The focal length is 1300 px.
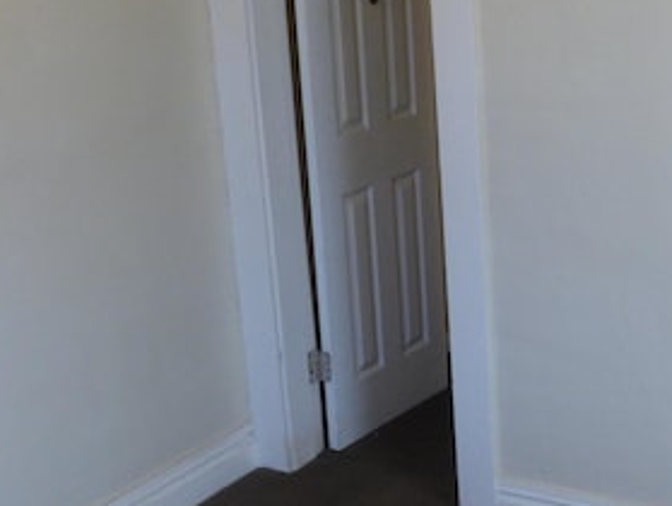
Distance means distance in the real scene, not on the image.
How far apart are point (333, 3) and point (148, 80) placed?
586mm

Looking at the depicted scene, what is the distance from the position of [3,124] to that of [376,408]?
60.3 inches

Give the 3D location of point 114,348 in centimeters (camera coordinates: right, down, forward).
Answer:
(-56, 24, 341)

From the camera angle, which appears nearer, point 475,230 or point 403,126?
point 475,230

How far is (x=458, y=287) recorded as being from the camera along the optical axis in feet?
10.7

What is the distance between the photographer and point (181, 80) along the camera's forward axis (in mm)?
3481

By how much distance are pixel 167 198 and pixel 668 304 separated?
1.35 meters

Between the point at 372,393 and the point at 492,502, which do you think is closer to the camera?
the point at 492,502

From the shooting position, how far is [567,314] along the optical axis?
123 inches

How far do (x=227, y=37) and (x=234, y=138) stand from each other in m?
0.27

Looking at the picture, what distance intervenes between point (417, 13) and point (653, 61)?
129 cm

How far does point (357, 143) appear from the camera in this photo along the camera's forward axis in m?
3.81

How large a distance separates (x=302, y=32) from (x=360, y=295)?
2.69ft

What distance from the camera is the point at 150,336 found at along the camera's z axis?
351 cm

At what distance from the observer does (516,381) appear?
328cm

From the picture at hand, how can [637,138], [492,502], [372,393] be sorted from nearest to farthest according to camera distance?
[637,138], [492,502], [372,393]

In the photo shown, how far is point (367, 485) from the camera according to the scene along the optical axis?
12.1 ft

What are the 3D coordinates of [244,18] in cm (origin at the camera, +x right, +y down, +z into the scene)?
(-24, -61, 345)

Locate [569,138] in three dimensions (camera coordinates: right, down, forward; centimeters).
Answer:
(54, -27, 298)

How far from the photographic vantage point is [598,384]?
3142 millimetres

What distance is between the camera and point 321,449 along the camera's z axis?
154 inches

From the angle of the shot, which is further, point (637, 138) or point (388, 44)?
point (388, 44)

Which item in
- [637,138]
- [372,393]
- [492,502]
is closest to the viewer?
[637,138]
